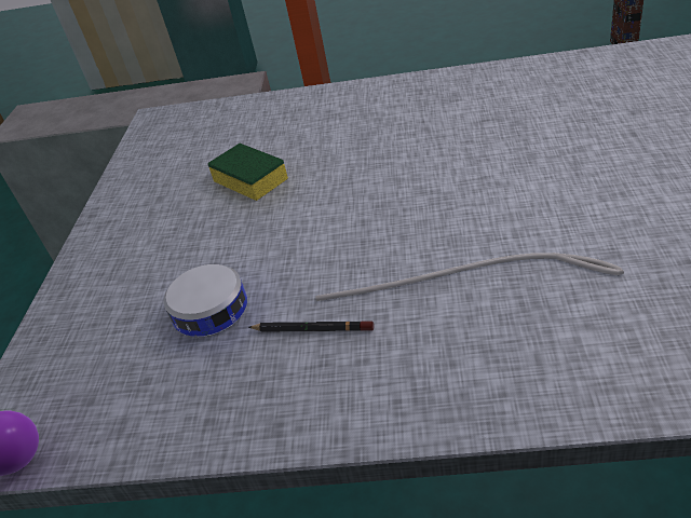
Euclidean the sponge at <248, 171>–the ball at <2, 442>	44.7 cm
range the spot at pixel <203, 297> to the can at <205, 300>	0.6 cm
the spot at pixel <338, 85>–the spot at pixel <18, 225> distance	204.2 cm
